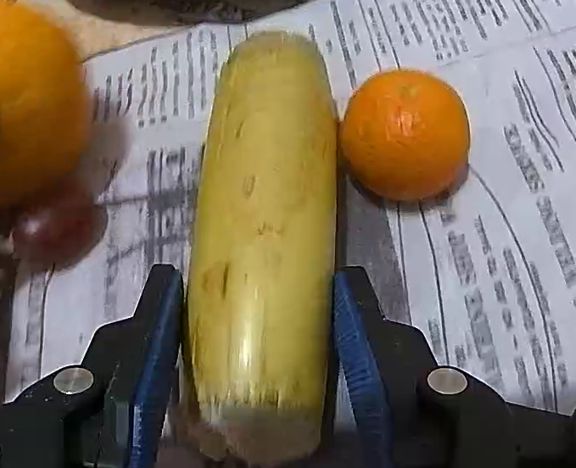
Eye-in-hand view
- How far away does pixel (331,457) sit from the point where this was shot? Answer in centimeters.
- Depth: 12.2 cm.
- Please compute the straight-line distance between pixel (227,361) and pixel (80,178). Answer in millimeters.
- I get 92 mm.
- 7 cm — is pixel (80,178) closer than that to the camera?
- no
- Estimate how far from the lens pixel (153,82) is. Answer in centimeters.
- Depth: 17.6 cm.
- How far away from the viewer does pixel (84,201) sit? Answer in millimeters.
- Roughly 147 mm from the viewpoint.
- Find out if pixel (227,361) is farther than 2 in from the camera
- yes
